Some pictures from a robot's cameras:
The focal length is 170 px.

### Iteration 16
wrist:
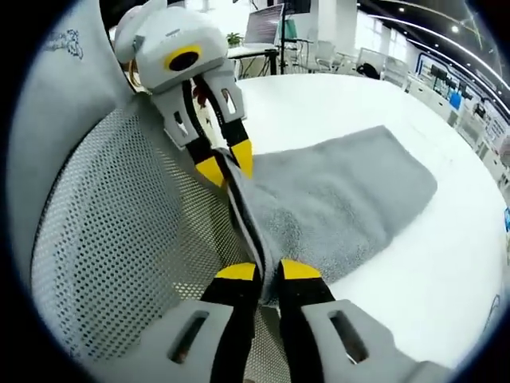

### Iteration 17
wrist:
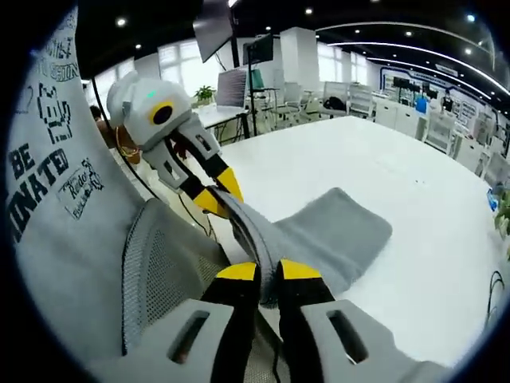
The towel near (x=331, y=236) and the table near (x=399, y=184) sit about 33.5 centimeters from each other.
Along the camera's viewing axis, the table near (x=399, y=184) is 40.2 centimeters out.
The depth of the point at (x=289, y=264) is 10.3 centimeters.
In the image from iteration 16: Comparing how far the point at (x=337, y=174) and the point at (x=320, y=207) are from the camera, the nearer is the point at (x=320, y=207).
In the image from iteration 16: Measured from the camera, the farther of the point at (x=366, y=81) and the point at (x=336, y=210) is the point at (x=366, y=81).
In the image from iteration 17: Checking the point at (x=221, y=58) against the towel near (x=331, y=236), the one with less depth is the towel near (x=331, y=236).
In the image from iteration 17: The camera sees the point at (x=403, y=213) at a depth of 31.0 centimeters.
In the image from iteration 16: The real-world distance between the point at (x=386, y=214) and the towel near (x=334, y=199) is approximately 7.6 centimeters.
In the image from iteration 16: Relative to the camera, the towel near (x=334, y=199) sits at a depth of 18.8 centimeters.
